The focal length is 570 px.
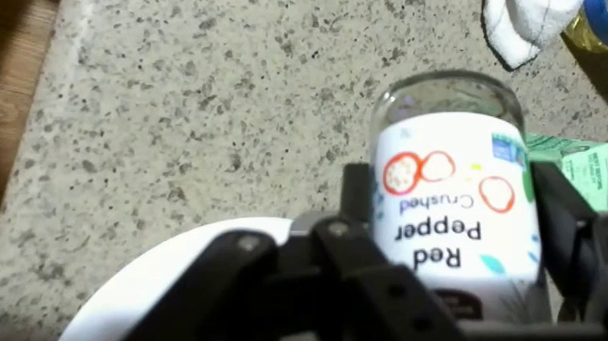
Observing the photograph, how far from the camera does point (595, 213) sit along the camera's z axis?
13.0cm

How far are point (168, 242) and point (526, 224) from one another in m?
0.229

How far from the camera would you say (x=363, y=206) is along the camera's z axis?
0.138 meters

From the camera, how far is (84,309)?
1.037ft

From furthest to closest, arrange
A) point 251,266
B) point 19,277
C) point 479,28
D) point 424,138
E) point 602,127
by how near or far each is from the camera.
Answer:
point 602,127
point 479,28
point 19,277
point 424,138
point 251,266

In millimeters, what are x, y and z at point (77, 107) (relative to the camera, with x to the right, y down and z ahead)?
(-120, -34, 314)

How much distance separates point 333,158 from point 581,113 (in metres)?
0.225

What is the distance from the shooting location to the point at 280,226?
1.132ft

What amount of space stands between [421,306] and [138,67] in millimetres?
265

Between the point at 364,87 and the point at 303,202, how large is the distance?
0.085 meters

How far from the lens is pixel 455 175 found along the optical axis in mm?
140

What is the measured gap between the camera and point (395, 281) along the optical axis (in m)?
0.099

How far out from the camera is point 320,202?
0.378 m

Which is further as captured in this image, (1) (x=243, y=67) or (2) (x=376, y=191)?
(1) (x=243, y=67)

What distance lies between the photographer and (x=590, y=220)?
0.128 metres

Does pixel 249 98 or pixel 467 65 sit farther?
pixel 467 65

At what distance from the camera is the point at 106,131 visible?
1.054 feet

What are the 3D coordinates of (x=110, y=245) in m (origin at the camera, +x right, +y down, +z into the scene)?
(-0.108, 0.042, 0.334)

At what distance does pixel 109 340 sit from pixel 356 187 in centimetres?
23.4

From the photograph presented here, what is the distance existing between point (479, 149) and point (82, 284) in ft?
0.854

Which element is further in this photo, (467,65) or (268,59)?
(467,65)

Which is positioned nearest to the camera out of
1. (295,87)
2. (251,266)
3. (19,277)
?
(251,266)

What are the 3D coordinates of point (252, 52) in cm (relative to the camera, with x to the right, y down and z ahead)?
(-3.0, -7.1, 34.3)
